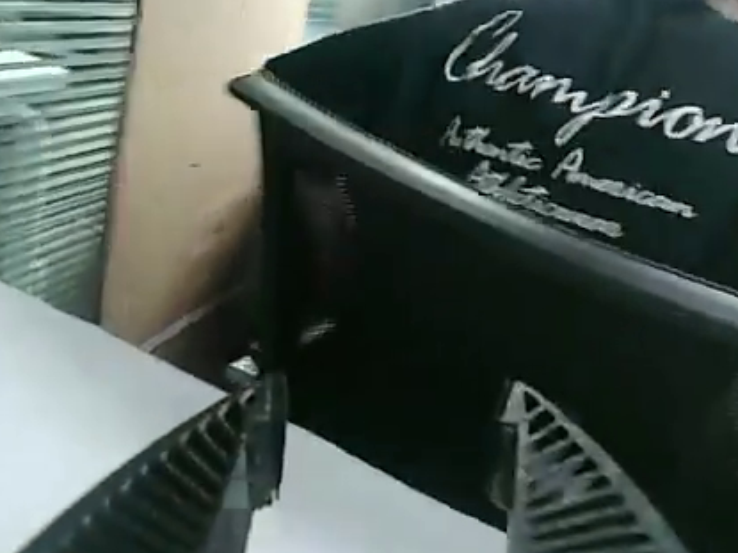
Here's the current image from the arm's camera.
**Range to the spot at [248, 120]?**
About 118.7 centimetres.

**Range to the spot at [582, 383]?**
About 49.6 centimetres.

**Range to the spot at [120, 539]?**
About 9.1 centimetres.

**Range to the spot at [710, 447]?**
About 47.9 centimetres.

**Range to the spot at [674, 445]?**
About 48.9 centimetres.

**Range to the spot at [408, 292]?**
About 53.1 centimetres.

